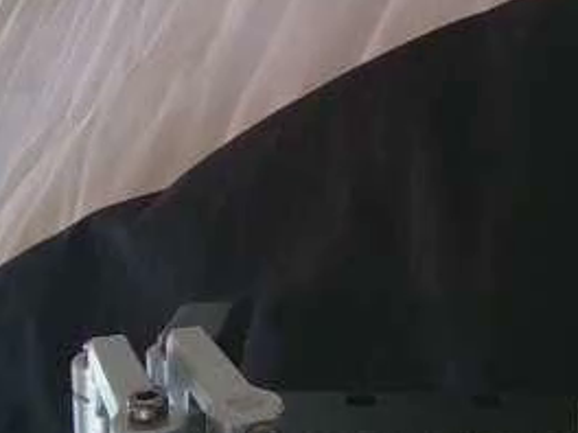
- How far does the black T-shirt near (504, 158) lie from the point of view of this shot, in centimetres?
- About 20.2 cm.
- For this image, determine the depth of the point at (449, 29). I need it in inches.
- 9.3 in from the camera.
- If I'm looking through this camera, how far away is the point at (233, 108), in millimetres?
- Roughly 341 mm.
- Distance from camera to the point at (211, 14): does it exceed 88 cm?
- No.
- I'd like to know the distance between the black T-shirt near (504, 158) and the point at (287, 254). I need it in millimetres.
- It comes to 76 mm.
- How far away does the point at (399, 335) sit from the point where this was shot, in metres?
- 0.208 m.
